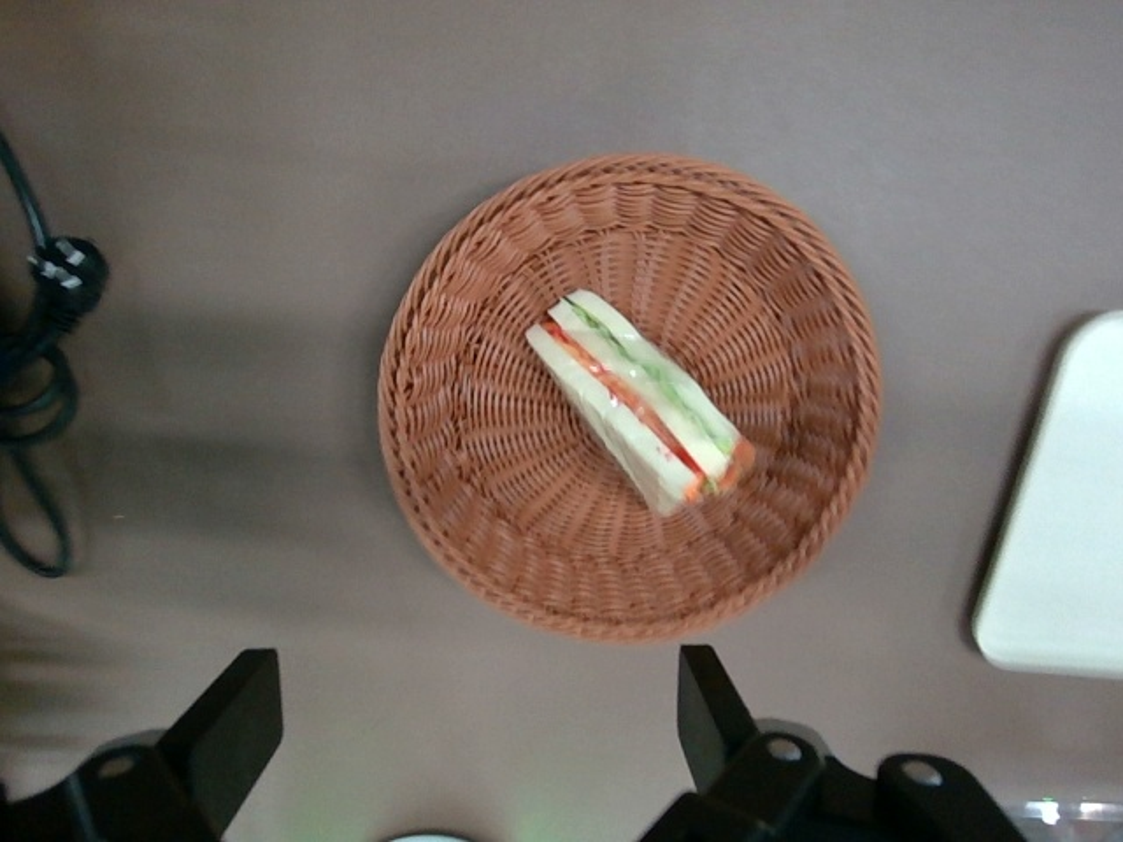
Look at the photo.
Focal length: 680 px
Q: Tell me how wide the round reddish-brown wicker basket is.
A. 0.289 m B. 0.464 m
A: A
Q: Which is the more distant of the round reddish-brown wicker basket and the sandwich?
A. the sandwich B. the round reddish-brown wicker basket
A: B
